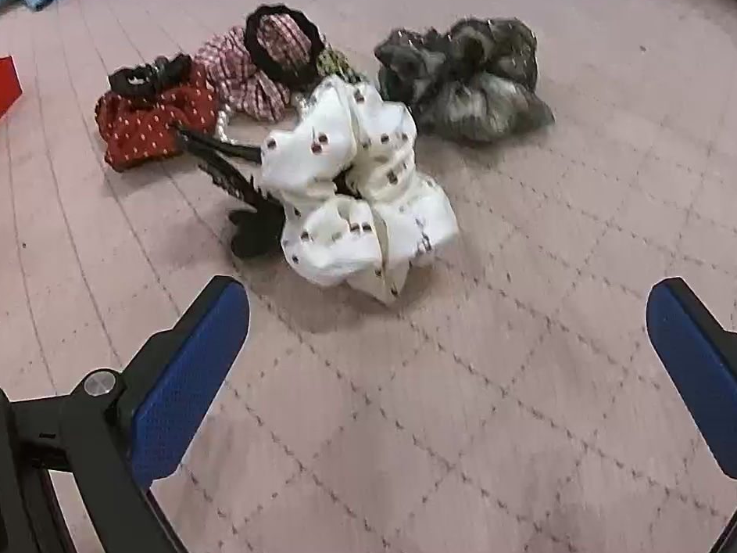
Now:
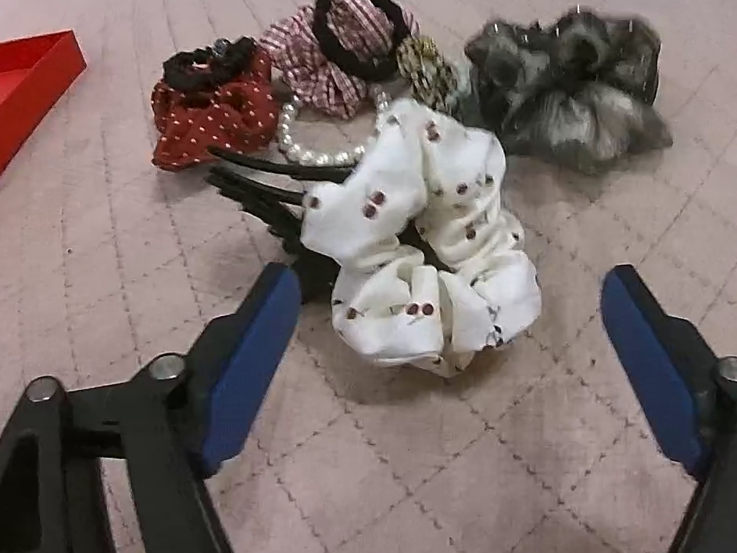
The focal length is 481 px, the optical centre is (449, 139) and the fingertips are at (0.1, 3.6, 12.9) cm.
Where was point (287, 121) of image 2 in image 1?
[222, 125]
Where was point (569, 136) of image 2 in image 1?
[465, 113]
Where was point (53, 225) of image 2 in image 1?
[4, 226]
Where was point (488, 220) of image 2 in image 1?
[406, 168]
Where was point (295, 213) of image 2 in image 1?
[244, 175]
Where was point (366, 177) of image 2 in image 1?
[311, 122]
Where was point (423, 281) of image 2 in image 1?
[359, 211]
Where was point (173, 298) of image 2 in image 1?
[131, 272]
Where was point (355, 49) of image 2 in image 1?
[280, 61]
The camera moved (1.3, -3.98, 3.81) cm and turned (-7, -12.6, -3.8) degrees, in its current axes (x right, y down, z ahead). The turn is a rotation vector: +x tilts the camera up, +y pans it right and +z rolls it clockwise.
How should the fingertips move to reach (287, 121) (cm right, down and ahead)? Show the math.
Same point in image 1: (222, 125)
Lens distortion: significant, but it mostly cancels in the depth
Without the rotation = (222, 125) rotated by (7, 12.6, 3.8) degrees = (342, 58)
Disparity in y = 58 - 121 = -63 px
Pixels from centre = 58 - 139 = -81 px
Depth = (focal length * move down - pixels from centre * move ahead) / disparity = (481 * (-3.98) - (-81) * 3.81) / (-63) = (-1914.38 - (-308.61)) / (-63) = -1605.77 / (-63) = 25.5 cm
Right of the camera: about -8.9 cm
Down from the camera: about -1.0 cm
Offset = (right, down, depth) - fingertips = (-8.9, -1.0, 25.5) - (0.1, 3.6, 12.9) = (-9.0, -4.6, 12.6) cm
Between the fingers? no
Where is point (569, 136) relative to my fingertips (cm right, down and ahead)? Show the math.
Same point in image 1: (465, 113)
Lens distortion: small
Without the rotation = (465, 113) rotated by (7, 12.6, 3.8) degrees = (578, 56)
Disparity in y = 56 - 136 = -80 px
Pixels from centre = 56 - 139 = -83 px
Depth = (focal length * move down - pixels from centre * move ahead) / disparity = (481 * (-3.98) - (-83) * 3.81) / (-80) = (-1914.38 - (-316.23)) / (-80) = -1598.15 / (-80) = 20.0 cm
Right of the camera = (x - centre x) * depth / focal length = (569 - 449) * 20.0 / 481 = 5.0 cm
Down from the camera = (y - centre y) * depth / focal length = (136 - 139) * 20.0 / 481 = -0.1 cm
Offset = (right, down, depth) - fingertips = (5.0, -0.1, 20.0) - (0.1, 3.6, 12.9) = (4.9, -3.7, 7.1) cm
Between the fingers? no
